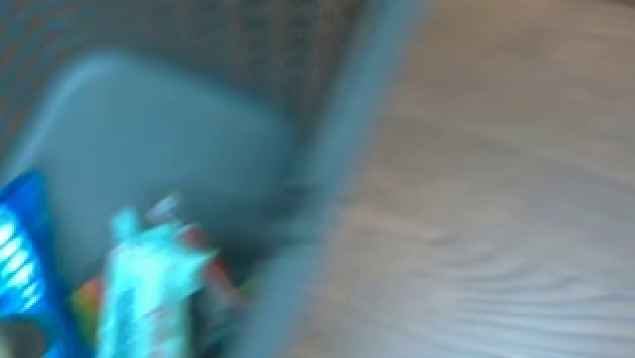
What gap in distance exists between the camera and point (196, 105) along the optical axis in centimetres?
51.7

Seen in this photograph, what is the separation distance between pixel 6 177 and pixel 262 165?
0.202 meters

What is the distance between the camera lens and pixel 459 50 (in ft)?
1.857

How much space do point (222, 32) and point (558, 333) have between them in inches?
13.14

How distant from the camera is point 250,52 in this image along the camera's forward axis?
1.486 ft

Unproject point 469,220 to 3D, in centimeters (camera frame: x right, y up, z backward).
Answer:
(12.1, -3.2, -52.1)

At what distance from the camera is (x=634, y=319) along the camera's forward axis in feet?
1.637

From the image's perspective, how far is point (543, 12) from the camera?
57.7cm

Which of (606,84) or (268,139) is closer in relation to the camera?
(268,139)

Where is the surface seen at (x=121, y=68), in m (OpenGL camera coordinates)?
(-0.164, 0.093, -0.526)

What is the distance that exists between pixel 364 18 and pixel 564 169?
13.24 inches

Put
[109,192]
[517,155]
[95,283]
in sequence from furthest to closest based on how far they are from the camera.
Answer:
[517,155], [109,192], [95,283]

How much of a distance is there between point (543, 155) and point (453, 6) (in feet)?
0.509

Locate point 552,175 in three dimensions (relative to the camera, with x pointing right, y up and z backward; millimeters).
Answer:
(191, 4, -532)

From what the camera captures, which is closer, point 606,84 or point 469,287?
point 469,287

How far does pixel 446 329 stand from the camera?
49.6 cm

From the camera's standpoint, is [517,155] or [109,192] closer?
[109,192]

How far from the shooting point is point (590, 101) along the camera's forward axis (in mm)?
551

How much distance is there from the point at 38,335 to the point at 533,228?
0.374 meters

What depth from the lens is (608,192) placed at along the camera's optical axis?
52.8 cm

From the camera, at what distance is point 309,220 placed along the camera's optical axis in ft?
0.752

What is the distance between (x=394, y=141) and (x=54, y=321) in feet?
0.966

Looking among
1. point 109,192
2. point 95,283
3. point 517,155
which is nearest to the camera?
point 95,283
